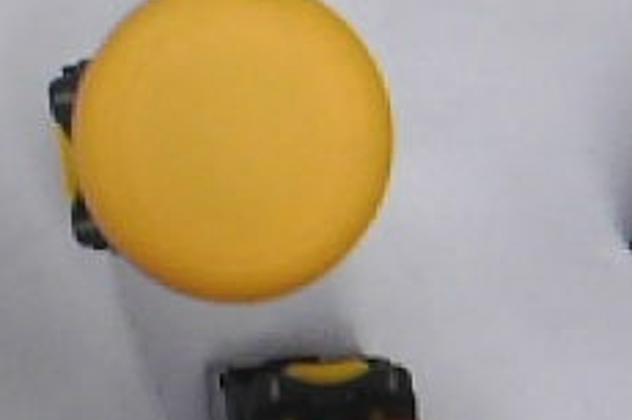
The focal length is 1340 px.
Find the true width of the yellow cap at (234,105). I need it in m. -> About 0.038 meters
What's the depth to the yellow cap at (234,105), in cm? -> About 15.9 centimeters
